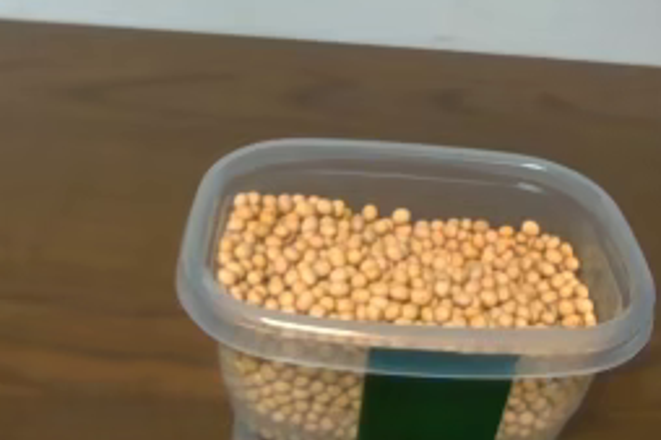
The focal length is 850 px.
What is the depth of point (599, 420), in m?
0.330
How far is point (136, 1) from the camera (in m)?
0.596
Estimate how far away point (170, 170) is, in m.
0.455
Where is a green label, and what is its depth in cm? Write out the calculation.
Location: (428, 420)
Edges: (362, 396), (500, 419)
Apparent size = √((500 - 362)² + (419 - 396)²) = 140 px
Real size ≈ 4.6 cm
Distance = focal length · real size / apparent size = 850 · 4.6 / 140 = 27.9 cm
